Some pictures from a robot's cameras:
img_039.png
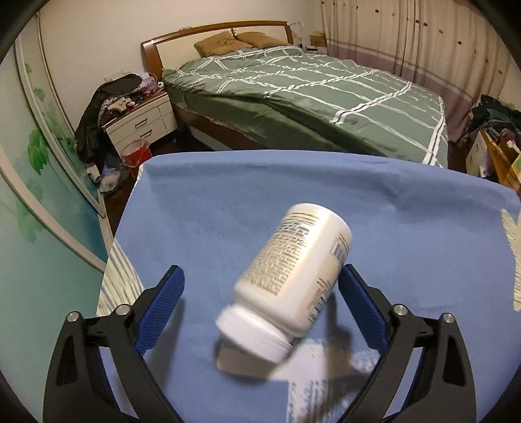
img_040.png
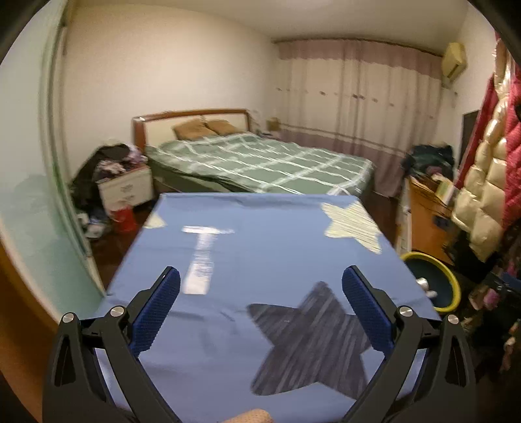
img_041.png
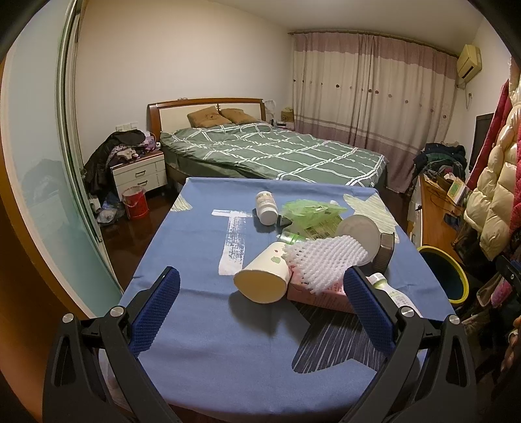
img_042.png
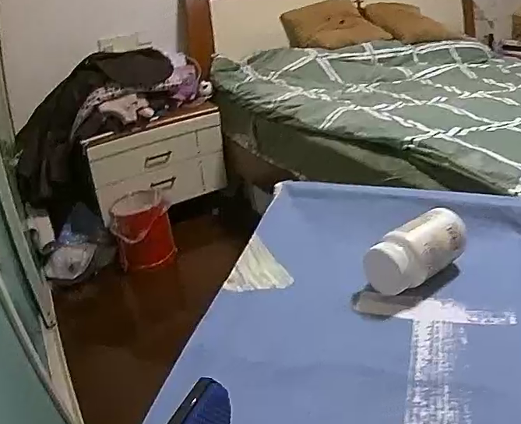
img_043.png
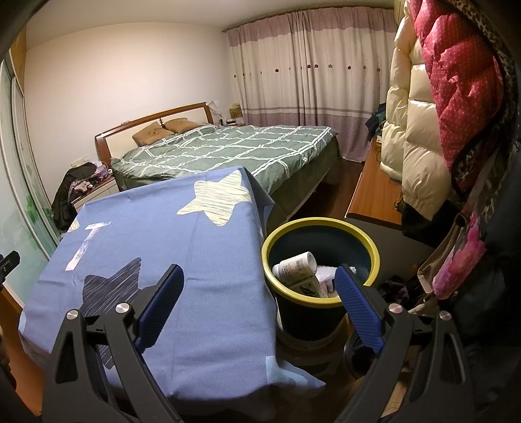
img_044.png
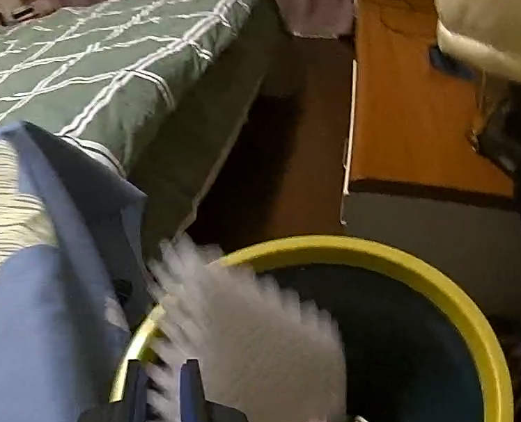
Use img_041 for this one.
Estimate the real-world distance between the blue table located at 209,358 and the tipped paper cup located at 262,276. Around 5.1 inches
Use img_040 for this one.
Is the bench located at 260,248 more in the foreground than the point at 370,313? No
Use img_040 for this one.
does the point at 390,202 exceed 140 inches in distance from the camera No
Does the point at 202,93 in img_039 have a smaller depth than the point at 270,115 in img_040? Yes
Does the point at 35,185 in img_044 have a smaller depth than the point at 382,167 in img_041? Yes
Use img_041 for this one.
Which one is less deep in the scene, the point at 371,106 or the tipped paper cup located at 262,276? The tipped paper cup located at 262,276
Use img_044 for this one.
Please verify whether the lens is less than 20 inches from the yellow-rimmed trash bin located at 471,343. Yes
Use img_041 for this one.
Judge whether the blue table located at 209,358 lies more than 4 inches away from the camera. Yes
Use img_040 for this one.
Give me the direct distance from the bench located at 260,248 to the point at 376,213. Around 92.8 inches
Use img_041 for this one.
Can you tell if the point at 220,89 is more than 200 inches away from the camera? No
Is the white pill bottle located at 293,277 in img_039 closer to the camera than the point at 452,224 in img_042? Yes
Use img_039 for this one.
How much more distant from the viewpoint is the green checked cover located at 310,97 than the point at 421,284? Around 24.1 inches
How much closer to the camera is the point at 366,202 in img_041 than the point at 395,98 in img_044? 7.0 inches
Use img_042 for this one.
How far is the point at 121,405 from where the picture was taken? Around 50.2 inches
